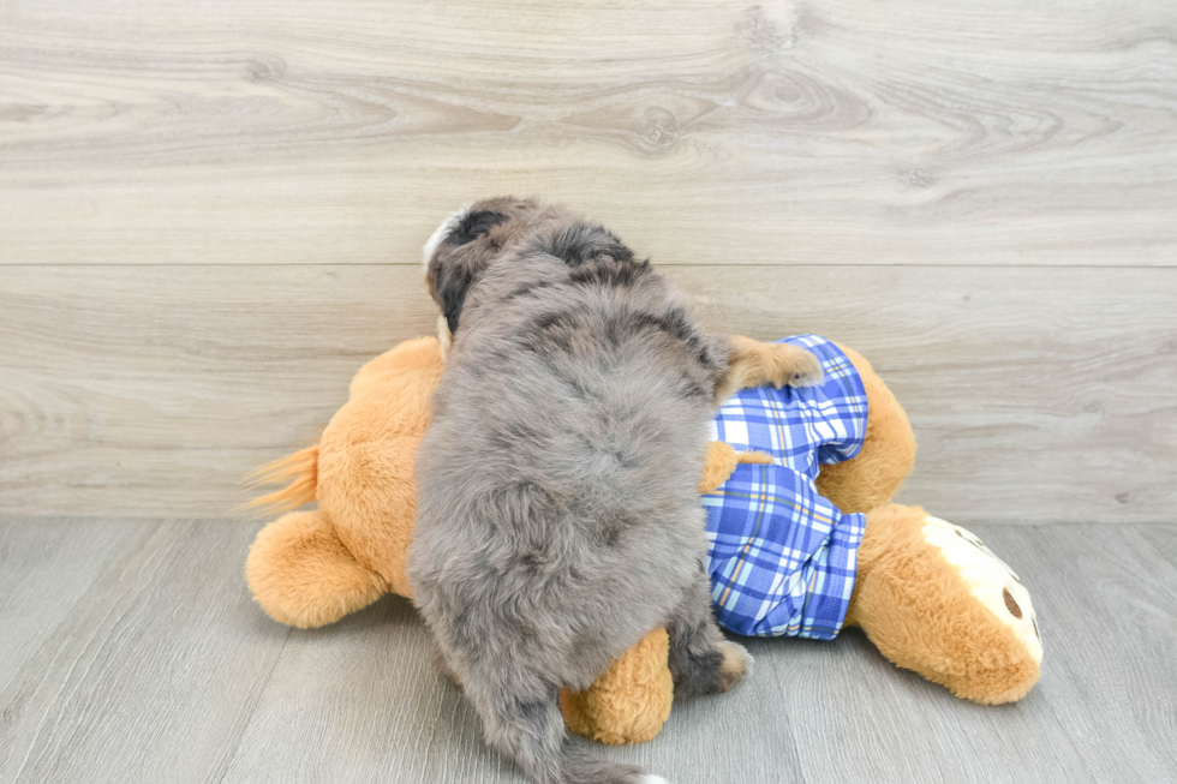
<question>How long is the blue plaid shorts please?</question>
<answer>~19.0 cm</answer>
